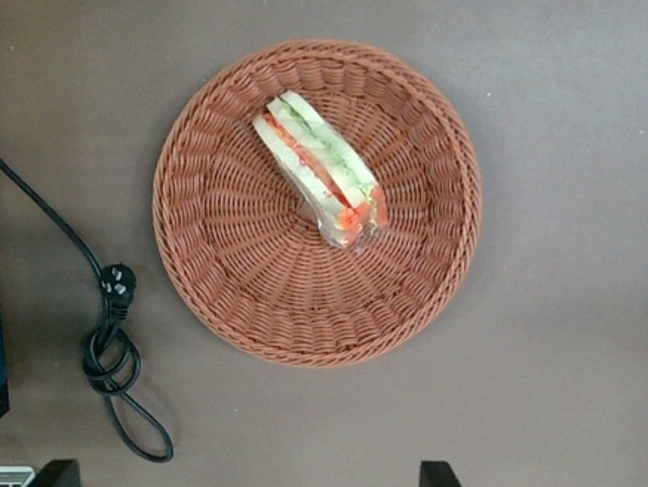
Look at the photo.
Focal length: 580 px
the point at [454, 468] distance from viewpoint (centimetres) = 63.2
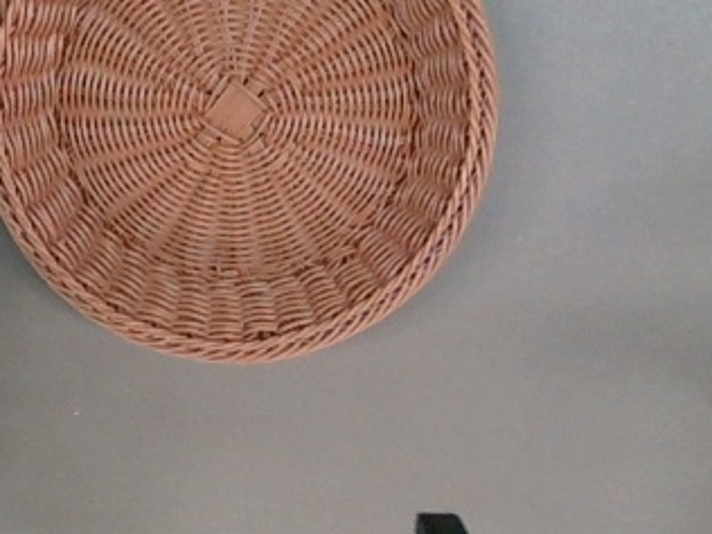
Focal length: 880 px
the point at [163, 257] distance from viewpoint (centimetres) = 54.3
